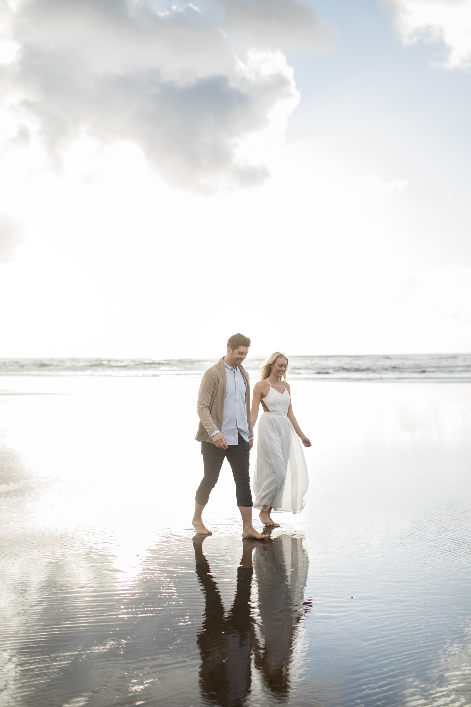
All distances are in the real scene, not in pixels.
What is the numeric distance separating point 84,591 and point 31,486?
11.1ft

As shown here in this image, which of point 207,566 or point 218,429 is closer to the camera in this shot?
point 207,566

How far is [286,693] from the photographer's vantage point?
2375mm

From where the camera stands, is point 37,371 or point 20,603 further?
point 37,371

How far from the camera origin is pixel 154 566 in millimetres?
3945

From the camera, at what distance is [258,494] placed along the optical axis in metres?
5.19

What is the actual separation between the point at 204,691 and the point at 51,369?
46495 millimetres

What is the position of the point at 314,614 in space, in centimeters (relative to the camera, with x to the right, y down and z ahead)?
(47, 156, 316)

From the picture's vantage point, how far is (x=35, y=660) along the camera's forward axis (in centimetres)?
264

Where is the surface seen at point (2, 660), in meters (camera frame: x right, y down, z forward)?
(-1.16, 1.53, 2.64)

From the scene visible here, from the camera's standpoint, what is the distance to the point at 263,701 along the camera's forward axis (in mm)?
2307

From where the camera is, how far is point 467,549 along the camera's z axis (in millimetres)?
4242

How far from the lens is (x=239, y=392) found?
4859 mm

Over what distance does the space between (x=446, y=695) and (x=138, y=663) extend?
56.4 inches

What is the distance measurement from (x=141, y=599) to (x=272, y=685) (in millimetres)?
1195

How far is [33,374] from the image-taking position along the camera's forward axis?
35906mm

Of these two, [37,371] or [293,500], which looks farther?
[37,371]

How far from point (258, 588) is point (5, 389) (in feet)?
67.4

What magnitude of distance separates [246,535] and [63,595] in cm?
171

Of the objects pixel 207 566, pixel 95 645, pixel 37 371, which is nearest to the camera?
pixel 95 645

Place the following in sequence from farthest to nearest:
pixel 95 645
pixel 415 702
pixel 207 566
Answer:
pixel 207 566
pixel 95 645
pixel 415 702

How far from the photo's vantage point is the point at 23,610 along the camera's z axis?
10.5ft

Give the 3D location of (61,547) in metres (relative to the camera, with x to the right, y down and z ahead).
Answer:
(-1.43, 1.59, 4.36)
